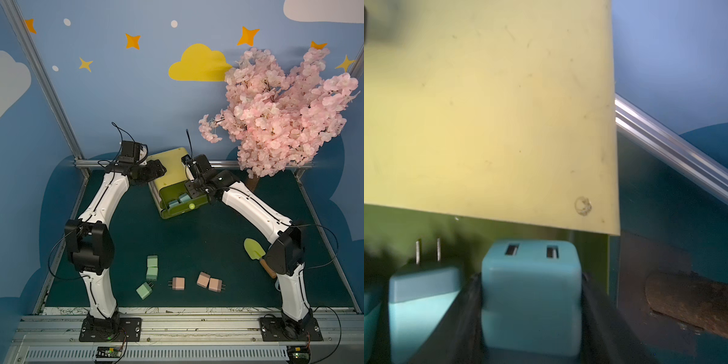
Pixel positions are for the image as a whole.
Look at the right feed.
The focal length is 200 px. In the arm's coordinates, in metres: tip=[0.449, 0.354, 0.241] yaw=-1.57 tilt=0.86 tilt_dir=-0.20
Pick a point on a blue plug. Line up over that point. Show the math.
Blue plug: pixel (532, 303)
Going straight down, the gripper lands at: (522, 294)
Gap right in the picture ≈ 0.001 m
Gap up in the picture ≈ -0.002 m
Picture right, in the arm's axes = (cos(yaw), sin(yaw)) = (cos(-1.57), sin(-1.57)) = (0.001, -1.000)
Picture up, in the arm's axes = (-sin(yaw), cos(yaw)) = (1.000, 0.001)
Move = gap right · picture right + gap up · picture up = 0.001 · (0.001, -1.000) + (-0.002) · (1.000, 0.001) = (-0.002, -0.001) m
Target = tip + move = (0.449, 0.354) + (-0.002, -0.001) = (0.447, 0.353) m
Length of the move = √((-0.002)² + (-0.001)²) = 0.002 m
Lined up before moving (within 0.02 m)? 0.002 < 0.02, so yes
